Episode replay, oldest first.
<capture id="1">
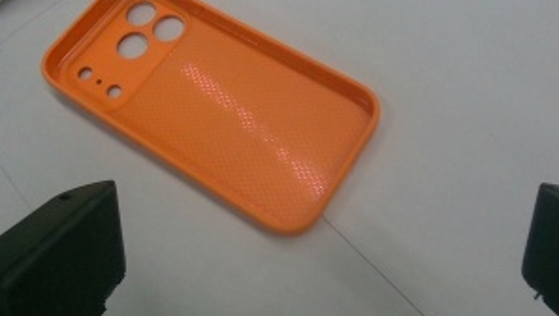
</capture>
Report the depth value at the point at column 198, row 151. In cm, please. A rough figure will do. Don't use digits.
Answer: nineteen centimetres
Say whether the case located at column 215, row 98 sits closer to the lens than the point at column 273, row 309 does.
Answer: no
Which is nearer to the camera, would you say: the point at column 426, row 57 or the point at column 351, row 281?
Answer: the point at column 351, row 281
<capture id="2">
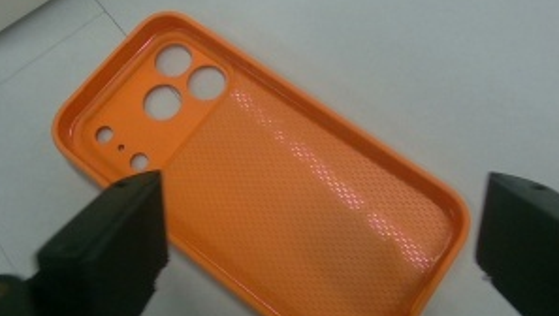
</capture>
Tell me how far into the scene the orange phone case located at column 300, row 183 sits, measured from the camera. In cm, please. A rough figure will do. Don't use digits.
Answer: sixteen centimetres
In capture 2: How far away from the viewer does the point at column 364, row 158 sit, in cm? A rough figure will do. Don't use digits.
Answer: sixteen centimetres
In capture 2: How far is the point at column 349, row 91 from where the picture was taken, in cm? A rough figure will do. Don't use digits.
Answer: seventeen centimetres
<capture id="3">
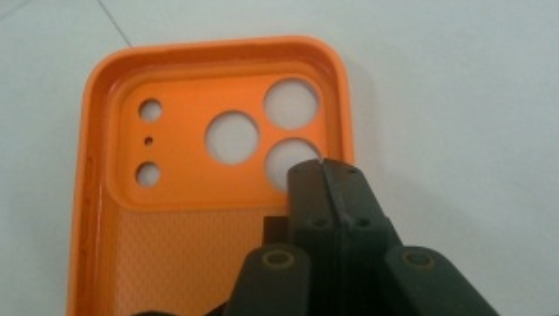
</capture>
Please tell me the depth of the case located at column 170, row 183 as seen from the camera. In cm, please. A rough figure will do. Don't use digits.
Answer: twelve centimetres
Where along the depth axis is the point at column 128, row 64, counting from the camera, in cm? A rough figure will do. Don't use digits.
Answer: thirteen centimetres
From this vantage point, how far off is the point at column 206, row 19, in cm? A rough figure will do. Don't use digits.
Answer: fourteen centimetres
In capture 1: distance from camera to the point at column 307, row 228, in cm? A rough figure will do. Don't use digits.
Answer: seventeen centimetres
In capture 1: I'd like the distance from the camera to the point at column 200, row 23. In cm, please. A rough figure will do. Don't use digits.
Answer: twenty-one centimetres
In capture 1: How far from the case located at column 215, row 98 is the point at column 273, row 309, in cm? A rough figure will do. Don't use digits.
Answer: ten centimetres
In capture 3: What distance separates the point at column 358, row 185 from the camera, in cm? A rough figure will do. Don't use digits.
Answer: nine centimetres
